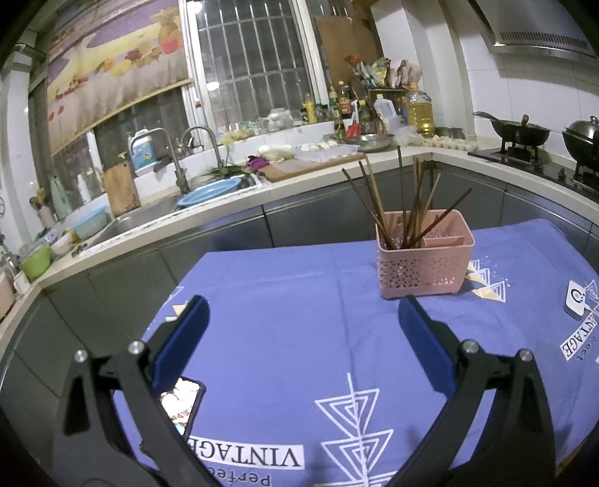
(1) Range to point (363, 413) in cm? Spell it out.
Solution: Twenty-two centimetres.
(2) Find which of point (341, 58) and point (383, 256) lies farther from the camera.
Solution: Point (341, 58).
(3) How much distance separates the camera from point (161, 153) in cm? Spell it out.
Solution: One hundred two centimetres.
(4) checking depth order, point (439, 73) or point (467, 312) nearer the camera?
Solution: Point (467, 312).
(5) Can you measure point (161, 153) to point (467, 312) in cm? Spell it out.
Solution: One hundred thirty-nine centimetres.
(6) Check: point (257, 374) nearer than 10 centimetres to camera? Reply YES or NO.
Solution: NO.
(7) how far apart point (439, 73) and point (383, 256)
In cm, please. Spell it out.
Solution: One hundred thirty-six centimetres.
